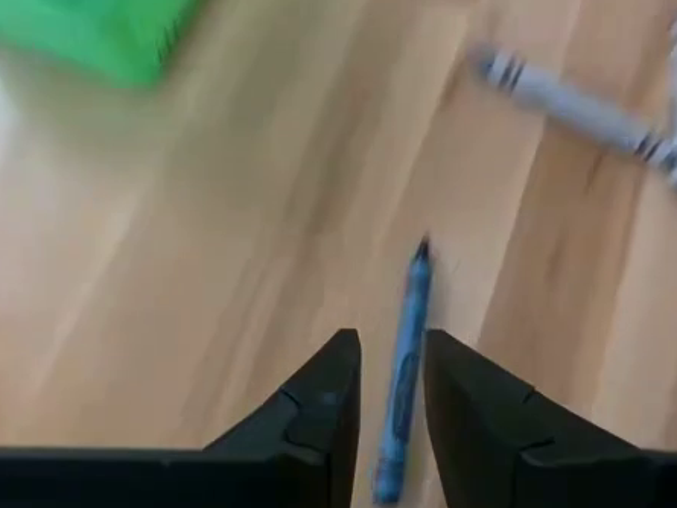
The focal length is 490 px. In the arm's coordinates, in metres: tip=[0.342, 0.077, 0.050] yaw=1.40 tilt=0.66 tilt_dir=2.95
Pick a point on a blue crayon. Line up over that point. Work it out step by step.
Blue crayon: at (390, 470)
Spot straight below the gripper: (379, 380)
Gap right in the picture: about 0.003 m
Gap up in the picture: about -0.029 m
Picture right, in the arm's axes = (cos(yaw), sin(yaw)) = (cos(1.40), sin(1.40)) = (0.170, 0.985)
Picture up, in the arm's axes = (-sin(yaw), cos(yaw)) = (-0.985, 0.170)
Move = gap right * picture right + gap up * picture up = 0.003 * (0.170, 0.985) + (-0.029) * (-0.985, 0.170) = (0.029, -0.002) m
Goal = tip + move = (0.342, 0.077) + (0.029, -0.002) = (0.371, 0.075) m
Length of the move = sqrt(0.029^2 + (-0.002)^2) = 0.029 m
Lined up before the move (within 0.02 m)? 0.029 >= 0.02, so no
